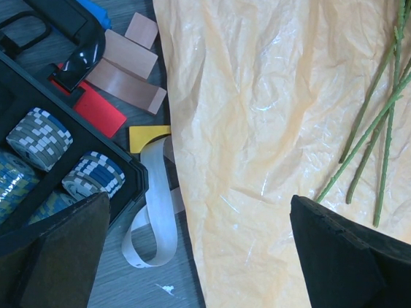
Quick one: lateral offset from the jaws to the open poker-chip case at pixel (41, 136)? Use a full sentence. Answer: Seen from the wrist camera, the open poker-chip case at pixel (41, 136) is offset from the fingertips by 0.116m to the left.
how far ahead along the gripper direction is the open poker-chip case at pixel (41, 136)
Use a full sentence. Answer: Measured along the approach axis, the fingertips are short of the open poker-chip case at pixel (41, 136) by 0.080m.
